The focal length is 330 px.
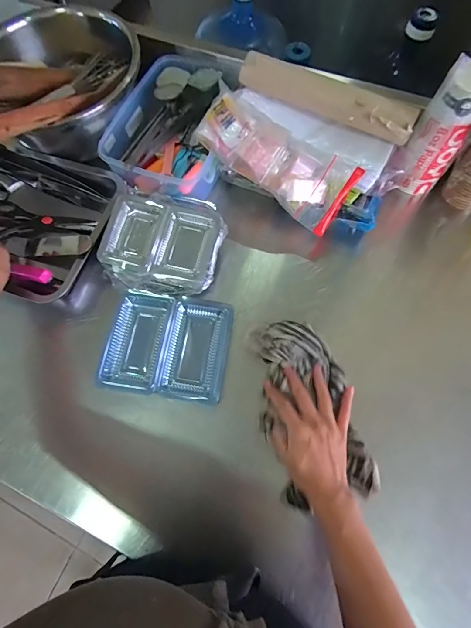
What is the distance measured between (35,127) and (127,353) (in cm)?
37.6

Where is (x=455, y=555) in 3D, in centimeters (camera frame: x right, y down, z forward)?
(28.2, 31.0, 42.7)

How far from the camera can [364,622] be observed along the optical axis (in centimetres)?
32.1

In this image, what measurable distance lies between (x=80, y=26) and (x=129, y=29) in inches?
3.79

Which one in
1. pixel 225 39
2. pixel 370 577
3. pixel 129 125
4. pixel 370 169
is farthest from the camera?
pixel 225 39

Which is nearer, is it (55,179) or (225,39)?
(55,179)

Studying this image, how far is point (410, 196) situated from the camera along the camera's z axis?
1.976ft

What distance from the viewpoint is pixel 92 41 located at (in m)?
0.624

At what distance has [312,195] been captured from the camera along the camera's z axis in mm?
527

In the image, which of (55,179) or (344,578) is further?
(55,179)

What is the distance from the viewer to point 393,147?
1.754ft

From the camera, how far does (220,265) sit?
605 mm

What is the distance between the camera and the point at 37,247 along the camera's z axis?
1.861 feet

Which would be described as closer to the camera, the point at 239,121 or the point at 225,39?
the point at 239,121

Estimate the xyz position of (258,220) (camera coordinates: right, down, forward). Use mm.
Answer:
(46, -186, 658)

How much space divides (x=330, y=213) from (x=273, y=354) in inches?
9.58

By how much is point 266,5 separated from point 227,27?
36.0 cm

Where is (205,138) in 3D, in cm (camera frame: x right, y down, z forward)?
(-4.8, -28.1, 53.2)

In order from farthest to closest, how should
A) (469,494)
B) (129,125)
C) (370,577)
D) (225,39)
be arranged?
1. (225,39)
2. (129,125)
3. (469,494)
4. (370,577)

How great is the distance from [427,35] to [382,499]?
2.972 ft

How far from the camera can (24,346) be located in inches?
20.94

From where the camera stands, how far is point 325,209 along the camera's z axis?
1.768 ft

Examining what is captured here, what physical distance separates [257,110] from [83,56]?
0.387 m
